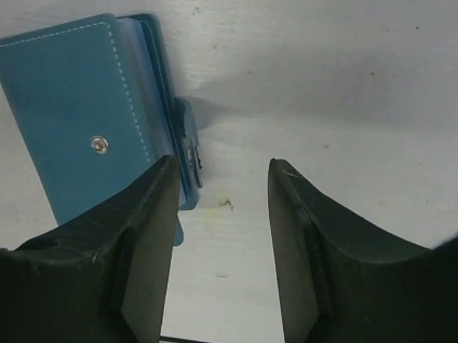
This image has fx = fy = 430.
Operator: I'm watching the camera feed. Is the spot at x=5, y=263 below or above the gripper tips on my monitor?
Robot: below
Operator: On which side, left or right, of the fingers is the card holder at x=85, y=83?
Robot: left
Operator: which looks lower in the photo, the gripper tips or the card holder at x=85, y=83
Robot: the gripper tips
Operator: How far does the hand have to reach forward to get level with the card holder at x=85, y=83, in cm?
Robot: 3.4
